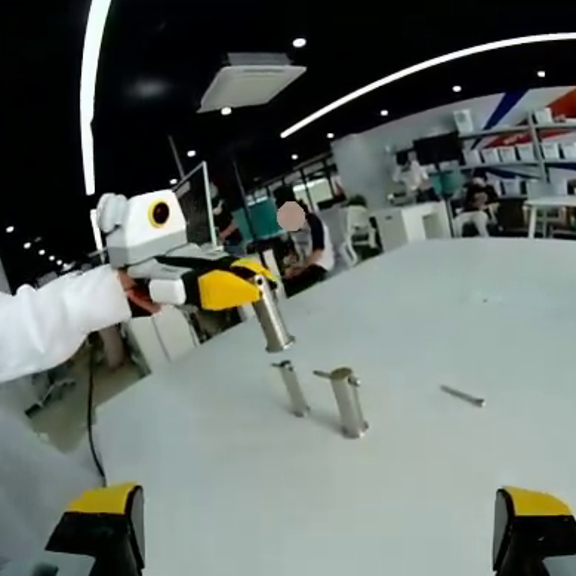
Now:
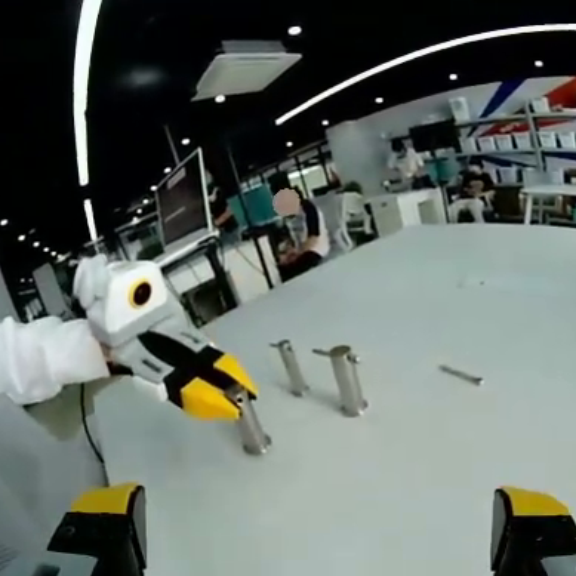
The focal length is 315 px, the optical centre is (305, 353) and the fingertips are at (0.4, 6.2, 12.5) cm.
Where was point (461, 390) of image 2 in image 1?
[462, 411]
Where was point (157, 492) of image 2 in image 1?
[155, 500]
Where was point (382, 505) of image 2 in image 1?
[381, 527]
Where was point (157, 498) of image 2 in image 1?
[155, 506]
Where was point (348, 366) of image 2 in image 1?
[349, 389]
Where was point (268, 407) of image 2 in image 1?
[269, 428]
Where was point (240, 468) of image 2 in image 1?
[240, 483]
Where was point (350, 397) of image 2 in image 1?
[350, 419]
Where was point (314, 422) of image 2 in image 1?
[315, 444]
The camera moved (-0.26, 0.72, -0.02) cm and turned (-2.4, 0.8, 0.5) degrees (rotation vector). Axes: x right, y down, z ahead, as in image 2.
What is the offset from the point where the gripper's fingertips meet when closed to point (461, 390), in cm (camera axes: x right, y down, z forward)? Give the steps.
Match in image 1: (462, 411)
Lens distortion: too large to triangulate
Estimated depth: about 26.7 cm
Right of the camera: about 14.5 cm
Down from the camera: about 3.5 cm
Offset = (right, down, depth) - fingertips = (14.5, 3.5, 26.7) - (0.4, 6.2, 12.5) = (14.1, -2.7, 14.2) cm
Between the fingers? no
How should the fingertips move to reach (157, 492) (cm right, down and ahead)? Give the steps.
Match in image 1: (155, 500)
Lens distortion: too large to triangulate
Estimated depth: about 25.6 cm
Right of the camera: about -14.1 cm
Down from the camera: about 13.3 cm
Offset = (right, down, depth) - fingertips = (-14.1, 13.3, 25.6) - (0.4, 6.2, 12.5) = (-14.5, 7.1, 13.1) cm
Between the fingers? no
